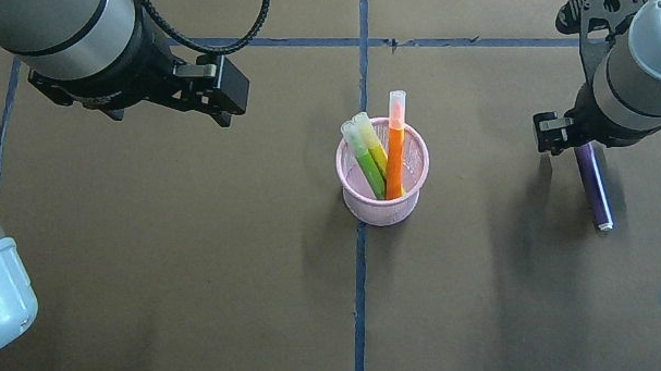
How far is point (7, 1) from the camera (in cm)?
36.4
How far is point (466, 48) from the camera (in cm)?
89.7
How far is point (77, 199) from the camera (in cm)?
82.7
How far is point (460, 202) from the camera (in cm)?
82.7
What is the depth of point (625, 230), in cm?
82.1
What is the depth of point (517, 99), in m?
0.872
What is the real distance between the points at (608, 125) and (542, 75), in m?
0.229
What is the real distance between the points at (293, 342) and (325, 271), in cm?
7.8
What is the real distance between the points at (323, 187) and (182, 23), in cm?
26.7
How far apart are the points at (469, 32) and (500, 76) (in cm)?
6.6
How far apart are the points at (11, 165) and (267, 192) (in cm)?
28.3
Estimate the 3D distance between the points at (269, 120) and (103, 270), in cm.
23.7
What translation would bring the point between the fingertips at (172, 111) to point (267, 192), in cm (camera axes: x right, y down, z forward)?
4.9, 8.2, 19.8
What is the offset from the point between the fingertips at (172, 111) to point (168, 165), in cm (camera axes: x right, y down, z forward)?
-6.2, 5.4, 20.9
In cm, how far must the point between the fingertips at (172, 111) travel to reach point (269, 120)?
23.0
